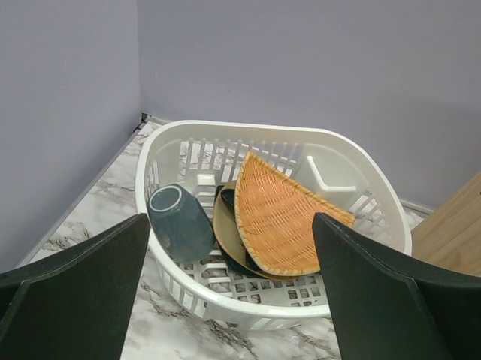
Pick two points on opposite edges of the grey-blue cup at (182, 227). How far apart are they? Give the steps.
Real span ~ 12.7 cm
Opposite edges: (160, 188), (200, 259)
Span in pixels = sqrt((200 - 160)**2 + (259 - 188)**2) = 81 px
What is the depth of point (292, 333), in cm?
45.9
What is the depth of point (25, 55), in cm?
36.4
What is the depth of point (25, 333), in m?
0.065
